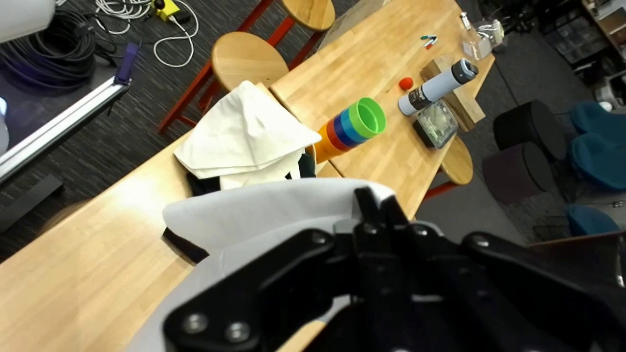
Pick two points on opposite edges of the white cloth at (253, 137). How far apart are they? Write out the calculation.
True size ≈ 18.4 cm
Opposite edges: (220, 179), (280, 105)
Size in pixels = √((280 − 220)² + (179 − 105)²) = 95 px
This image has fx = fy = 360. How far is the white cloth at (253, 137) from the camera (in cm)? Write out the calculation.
Depth = focal length × true size / size in pixels = 360 × 18.4 / 95 = 69.7 cm
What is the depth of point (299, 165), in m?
0.781
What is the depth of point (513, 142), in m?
3.777
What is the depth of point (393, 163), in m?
1.196
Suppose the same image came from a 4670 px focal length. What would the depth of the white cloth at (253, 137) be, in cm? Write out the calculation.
Depth = focal length × true size / size in pixels = 4670 × 18.4 / 95 = 904.5 cm
